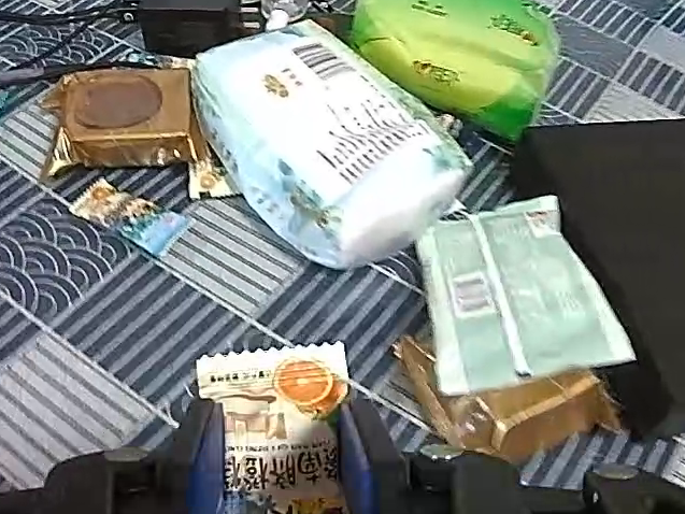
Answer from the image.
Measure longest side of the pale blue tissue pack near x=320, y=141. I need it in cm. roughly 15.9 cm
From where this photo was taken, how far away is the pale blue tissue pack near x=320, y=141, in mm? roughly 437 mm
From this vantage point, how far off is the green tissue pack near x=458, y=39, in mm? roughly 480 mm
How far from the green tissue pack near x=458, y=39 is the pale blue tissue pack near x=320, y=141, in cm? roughly 12.0 cm
